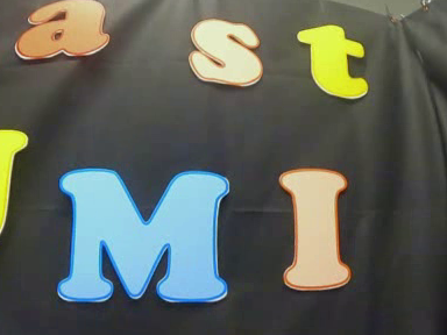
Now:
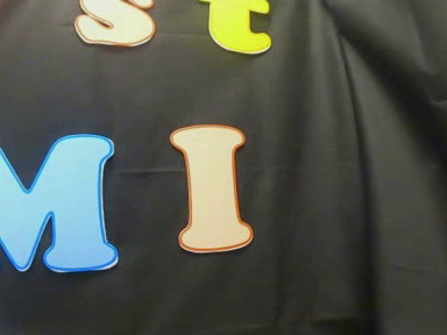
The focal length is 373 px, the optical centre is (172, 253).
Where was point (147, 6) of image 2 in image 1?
[253, 45]
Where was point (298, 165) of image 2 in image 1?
[393, 209]
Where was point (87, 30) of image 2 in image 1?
[201, 67]
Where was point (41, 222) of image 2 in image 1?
[157, 253]
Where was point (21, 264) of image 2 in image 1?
[134, 292]
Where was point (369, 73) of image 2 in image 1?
out of view
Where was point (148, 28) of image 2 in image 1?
[256, 69]
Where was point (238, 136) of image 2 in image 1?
[340, 181]
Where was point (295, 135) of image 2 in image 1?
[391, 179]
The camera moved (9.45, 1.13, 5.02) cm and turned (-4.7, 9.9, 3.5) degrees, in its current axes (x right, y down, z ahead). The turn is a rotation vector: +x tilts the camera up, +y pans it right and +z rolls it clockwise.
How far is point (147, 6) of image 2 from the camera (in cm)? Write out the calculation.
Match in image 1: (253, 45)
Lens distortion: too large to triangulate
Depth by eye ≈ 71.3 cm
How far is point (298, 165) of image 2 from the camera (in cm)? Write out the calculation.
Match in image 1: (393, 209)
Lens distortion: too large to triangulate
Depth by eye ≈ 80.6 cm
